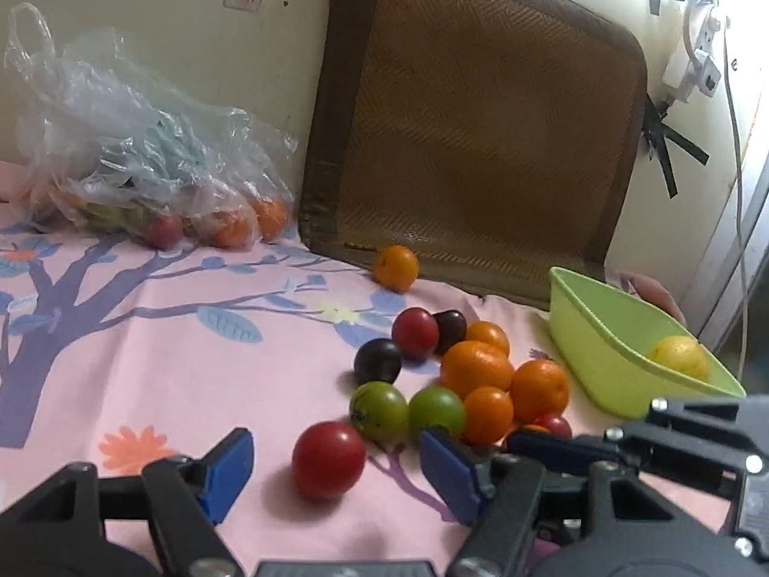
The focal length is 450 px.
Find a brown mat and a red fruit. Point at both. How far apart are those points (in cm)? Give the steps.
Brown mat: at (478, 119), depth ≈ 38.3 cm
Red fruit: at (327, 459), depth ≈ 15.3 cm
Offset across the image ≈ 28.4 cm
Depth offset = 38.3 − 15.3 = 23.0 cm
Total distance = √(offset across the image² + depth offset²) = √(28.4² + 23.0²) = 36.5 cm
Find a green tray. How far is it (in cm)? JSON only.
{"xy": [592, 334], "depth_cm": 27.4}
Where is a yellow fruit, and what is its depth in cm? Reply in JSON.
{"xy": [679, 355], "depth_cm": 28.1}
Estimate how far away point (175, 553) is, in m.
0.06
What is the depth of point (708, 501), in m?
0.21
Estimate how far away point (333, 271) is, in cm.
35.0
